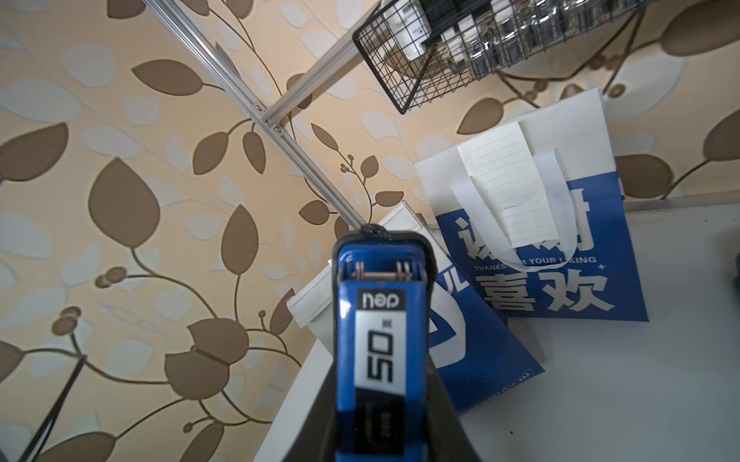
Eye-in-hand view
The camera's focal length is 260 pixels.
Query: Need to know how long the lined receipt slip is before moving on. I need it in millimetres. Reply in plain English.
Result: It's 138mm long.
